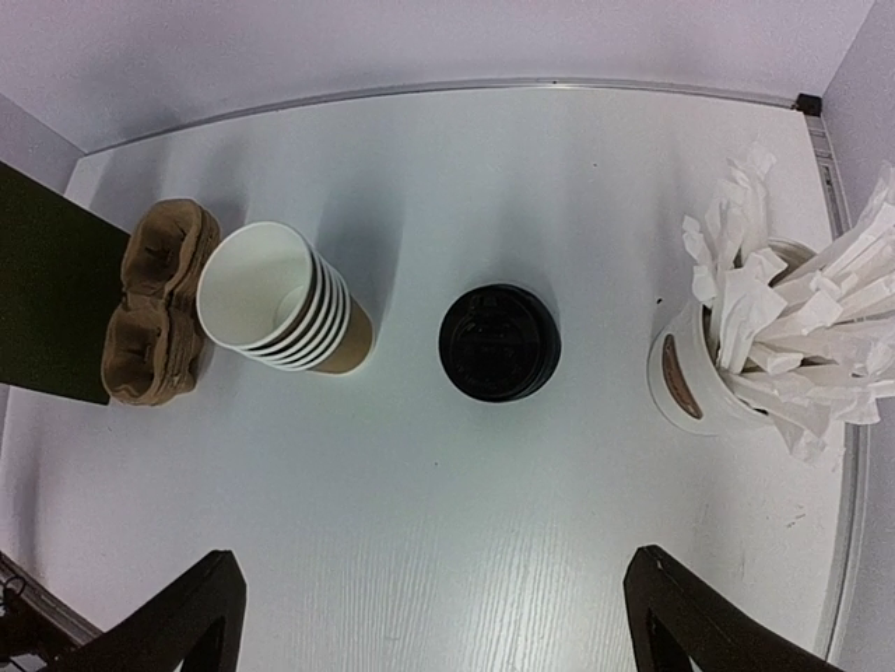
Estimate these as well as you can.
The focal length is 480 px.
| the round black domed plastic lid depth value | 14.0 in |
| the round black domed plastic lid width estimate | 3.6 in |
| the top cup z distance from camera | 13.5 in |
